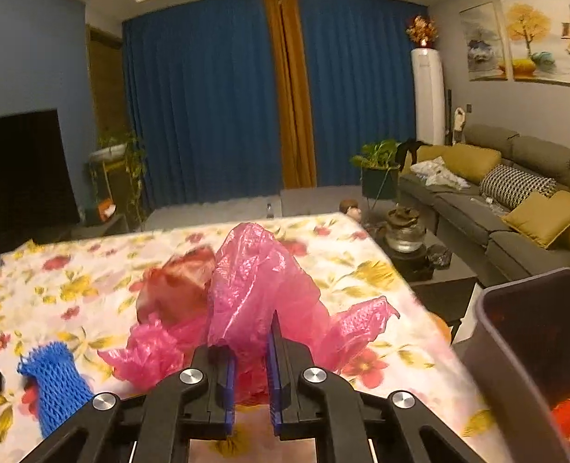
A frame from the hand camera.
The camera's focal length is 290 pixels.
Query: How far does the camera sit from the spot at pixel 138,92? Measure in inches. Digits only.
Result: 103.9
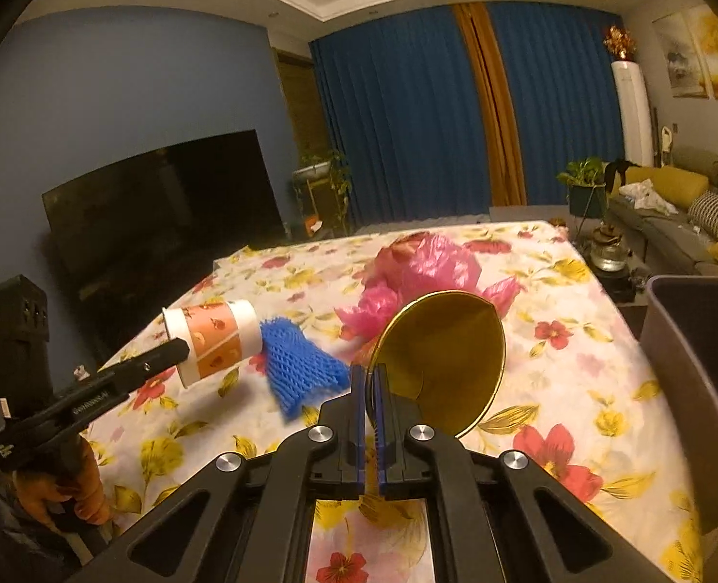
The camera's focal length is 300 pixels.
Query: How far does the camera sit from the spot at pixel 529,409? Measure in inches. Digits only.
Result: 7.1
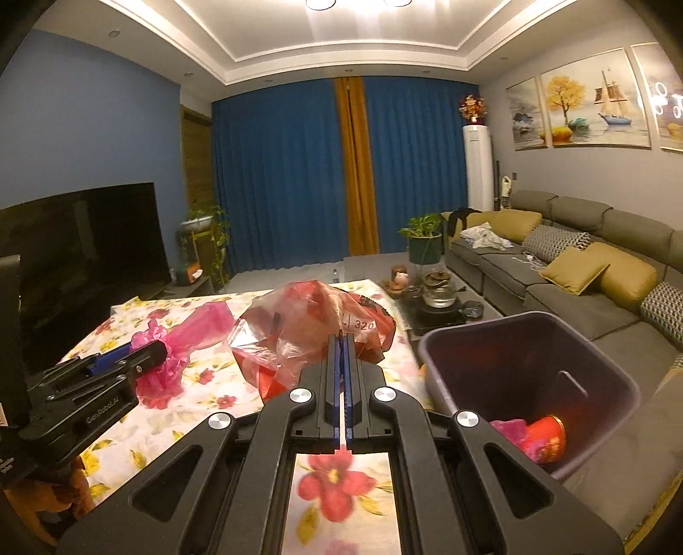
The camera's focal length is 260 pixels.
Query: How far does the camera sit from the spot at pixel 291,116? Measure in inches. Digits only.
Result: 109.2
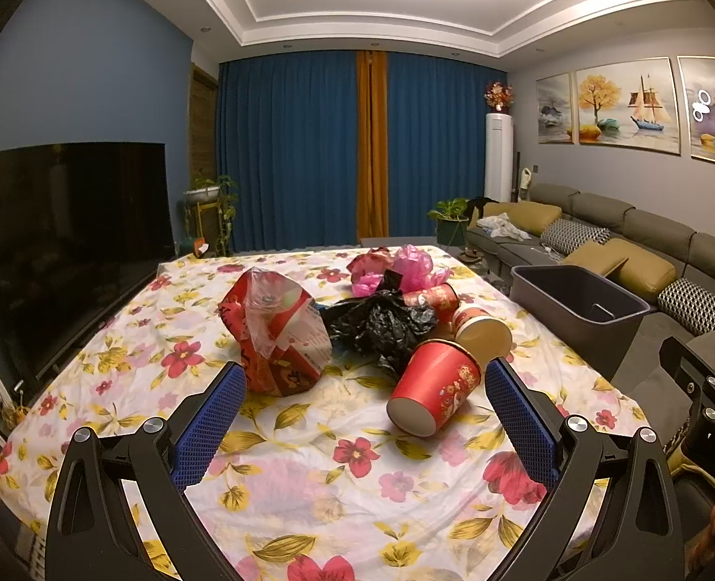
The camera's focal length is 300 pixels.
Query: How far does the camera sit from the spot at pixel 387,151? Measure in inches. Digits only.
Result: 123.5
